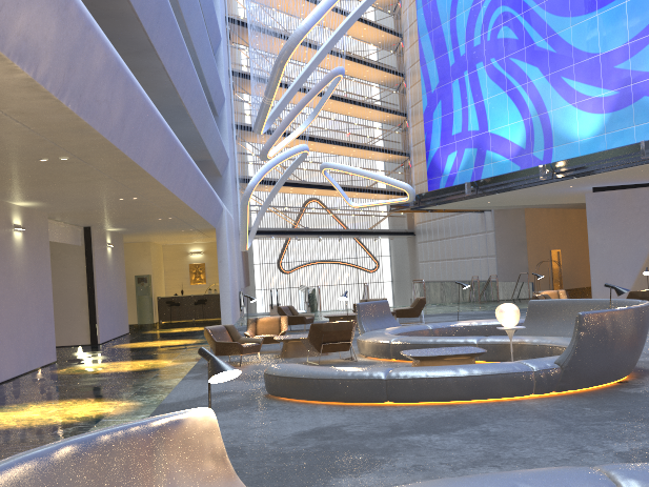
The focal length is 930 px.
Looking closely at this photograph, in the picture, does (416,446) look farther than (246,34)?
No

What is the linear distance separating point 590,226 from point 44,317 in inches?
838

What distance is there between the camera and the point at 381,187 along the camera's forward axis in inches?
2273

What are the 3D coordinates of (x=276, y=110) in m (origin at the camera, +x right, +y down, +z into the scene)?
(-1.53, -4.16, 29.36)

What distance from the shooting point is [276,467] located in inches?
315

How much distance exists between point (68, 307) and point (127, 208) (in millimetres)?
6235

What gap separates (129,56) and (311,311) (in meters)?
21.4

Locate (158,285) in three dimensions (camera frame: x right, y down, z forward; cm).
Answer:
(-737, 186, 4089)

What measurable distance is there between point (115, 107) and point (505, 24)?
27.3 m

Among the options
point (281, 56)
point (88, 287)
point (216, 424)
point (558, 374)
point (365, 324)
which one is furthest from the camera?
point (88, 287)

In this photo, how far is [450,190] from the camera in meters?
37.1

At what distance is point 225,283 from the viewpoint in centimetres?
3219

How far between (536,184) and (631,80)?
5.05 m

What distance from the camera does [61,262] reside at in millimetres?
26578

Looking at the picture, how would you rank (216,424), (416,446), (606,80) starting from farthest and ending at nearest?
(606,80), (416,446), (216,424)

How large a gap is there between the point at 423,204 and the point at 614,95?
1090cm

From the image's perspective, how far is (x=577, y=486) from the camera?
205 inches

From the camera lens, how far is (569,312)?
15.2m

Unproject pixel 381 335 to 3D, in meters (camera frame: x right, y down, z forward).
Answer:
(1.05, 1.71, 17.49)

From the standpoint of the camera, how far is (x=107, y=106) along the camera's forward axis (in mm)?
10690

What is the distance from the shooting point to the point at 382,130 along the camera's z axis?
58417 millimetres

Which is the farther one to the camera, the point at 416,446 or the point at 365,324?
the point at 365,324

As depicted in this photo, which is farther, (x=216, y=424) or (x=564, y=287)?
(x=564, y=287)
